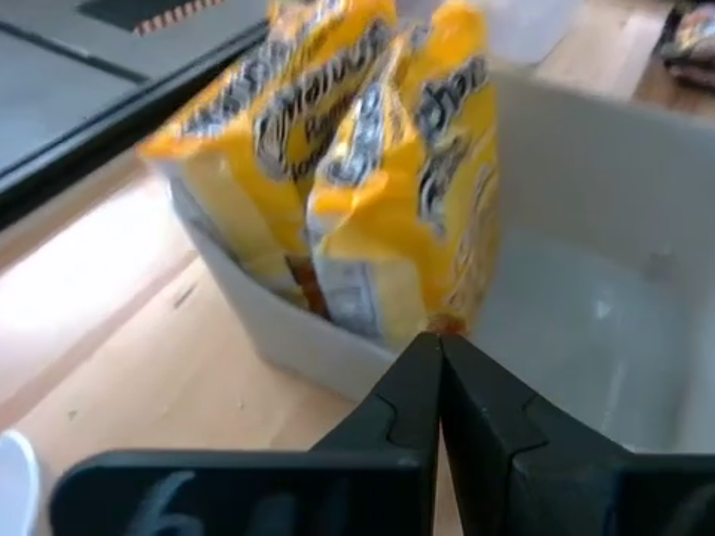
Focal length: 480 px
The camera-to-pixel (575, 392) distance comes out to 19.0 cm.
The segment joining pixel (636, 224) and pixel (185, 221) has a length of 19.1 cm.
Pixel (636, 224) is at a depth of 21.3 cm.
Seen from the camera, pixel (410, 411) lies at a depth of 6.8 cm.
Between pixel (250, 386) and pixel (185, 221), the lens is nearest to pixel (185, 221).
